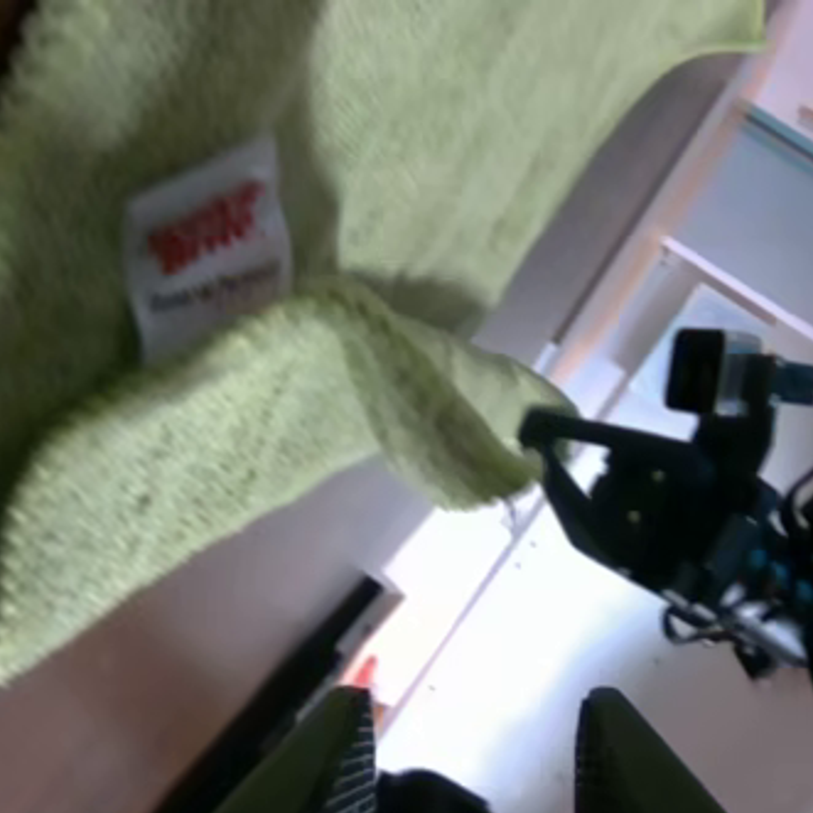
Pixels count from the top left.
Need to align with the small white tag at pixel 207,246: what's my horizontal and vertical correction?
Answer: left by 1.3 inches, up by 2.0 inches
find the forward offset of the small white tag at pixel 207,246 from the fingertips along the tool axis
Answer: 1.3 inches
